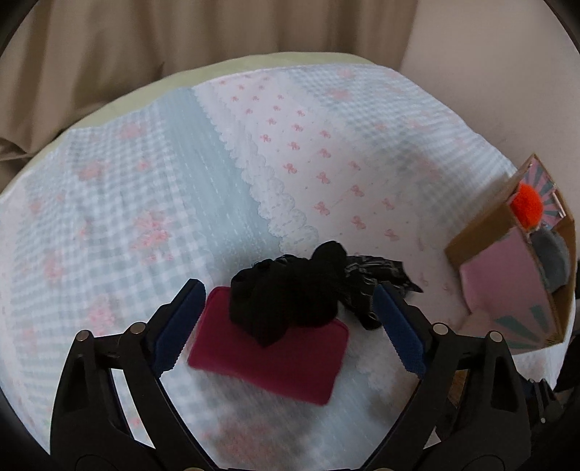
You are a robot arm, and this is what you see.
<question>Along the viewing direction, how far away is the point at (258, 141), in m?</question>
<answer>0.254 metres</answer>
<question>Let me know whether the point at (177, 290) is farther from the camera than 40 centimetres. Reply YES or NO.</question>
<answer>NO</answer>
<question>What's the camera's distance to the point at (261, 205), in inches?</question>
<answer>8.4 inches</answer>
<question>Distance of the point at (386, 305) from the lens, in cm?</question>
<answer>8.9 centimetres</answer>
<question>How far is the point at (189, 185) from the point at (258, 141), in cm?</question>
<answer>9.7 centimetres</answer>
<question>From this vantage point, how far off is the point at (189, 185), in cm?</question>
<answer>21.8 centimetres</answer>
